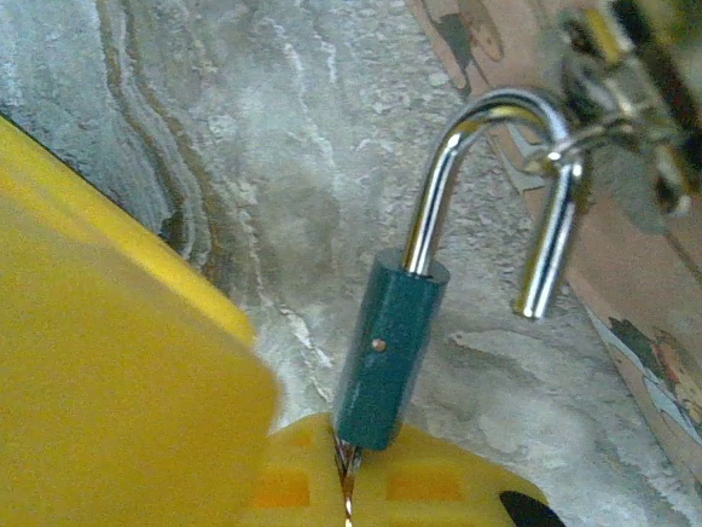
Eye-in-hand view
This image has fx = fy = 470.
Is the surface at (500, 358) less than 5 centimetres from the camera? no
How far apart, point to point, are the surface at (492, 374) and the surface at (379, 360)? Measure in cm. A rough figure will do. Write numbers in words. five centimetres
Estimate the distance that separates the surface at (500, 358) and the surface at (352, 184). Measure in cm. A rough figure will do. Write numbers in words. five centimetres
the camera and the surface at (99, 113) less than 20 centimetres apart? yes
